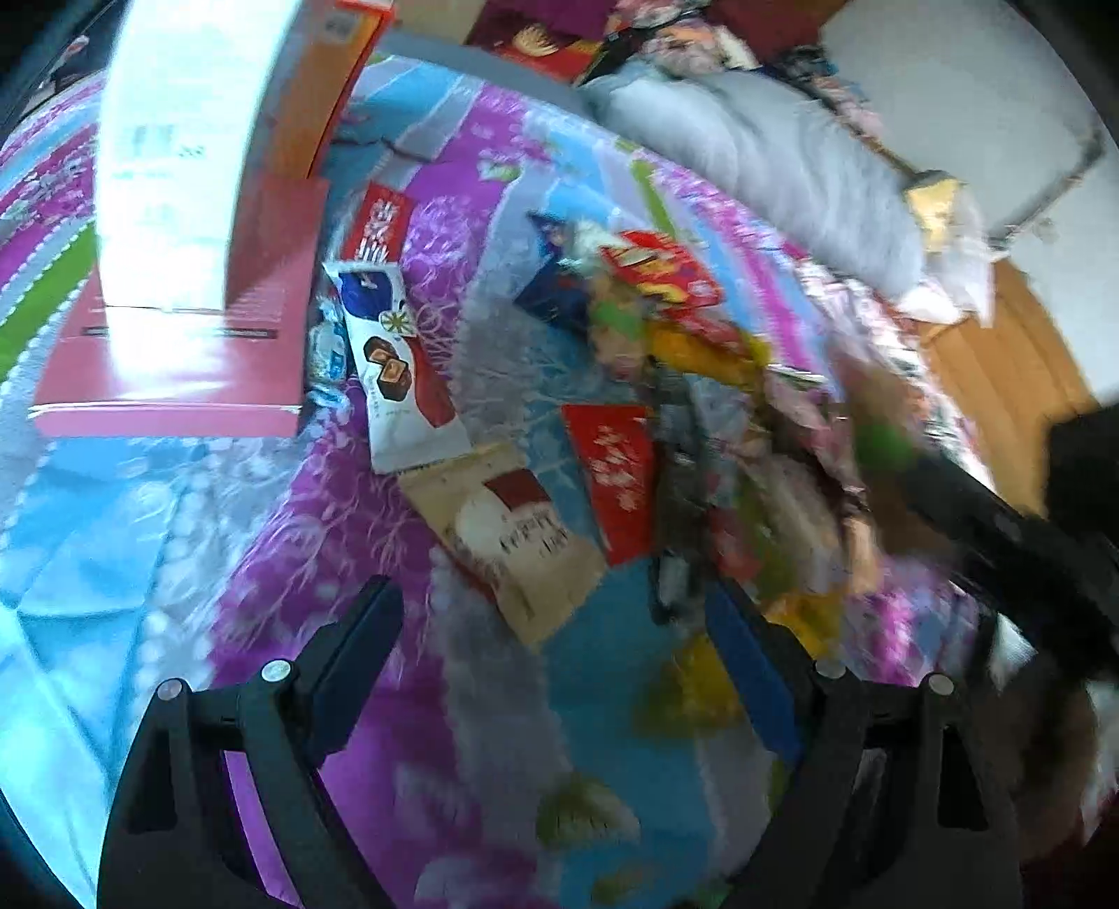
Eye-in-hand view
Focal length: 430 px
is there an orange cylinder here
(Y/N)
N
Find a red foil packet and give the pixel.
(616, 476)
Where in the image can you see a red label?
(519, 489)
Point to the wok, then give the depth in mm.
can't see any wok
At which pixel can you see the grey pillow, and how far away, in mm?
(756, 168), 633 mm
